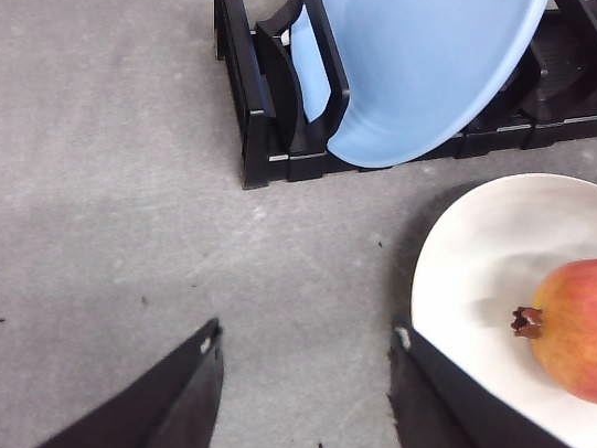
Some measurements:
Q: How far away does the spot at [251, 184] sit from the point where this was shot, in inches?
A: 12.7
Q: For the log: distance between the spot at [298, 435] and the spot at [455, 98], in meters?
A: 0.191
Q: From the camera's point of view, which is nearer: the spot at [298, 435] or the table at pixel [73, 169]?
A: spot at [298, 435]
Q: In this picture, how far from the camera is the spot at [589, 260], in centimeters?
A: 27.3
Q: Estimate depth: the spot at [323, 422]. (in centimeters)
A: 27.4
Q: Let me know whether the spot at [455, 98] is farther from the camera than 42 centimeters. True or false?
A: False.
